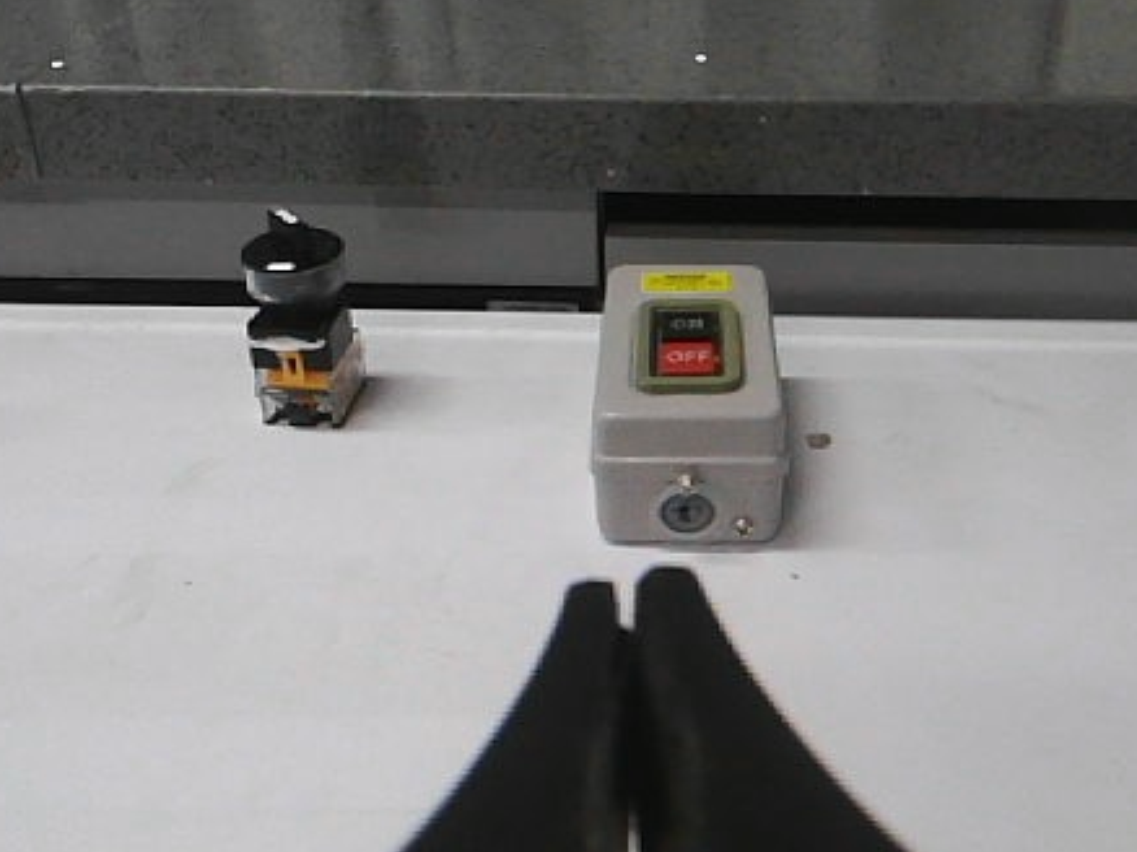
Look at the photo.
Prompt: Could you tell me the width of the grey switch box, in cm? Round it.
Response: 6 cm

